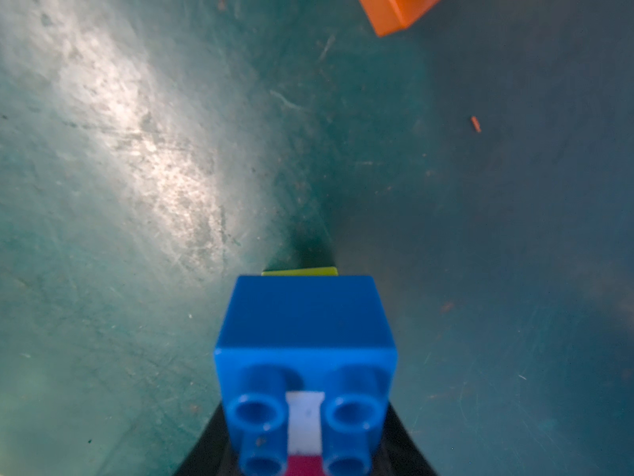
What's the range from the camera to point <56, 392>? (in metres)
Depth: 0.128 m.
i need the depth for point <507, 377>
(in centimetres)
Roughly 16.2 cm.
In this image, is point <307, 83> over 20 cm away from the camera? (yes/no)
No.
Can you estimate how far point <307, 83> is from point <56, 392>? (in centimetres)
It comes to 18.3 cm.
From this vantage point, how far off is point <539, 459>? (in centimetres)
Looks like 21.3 cm.
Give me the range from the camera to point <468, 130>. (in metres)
Roughly 0.095 m.
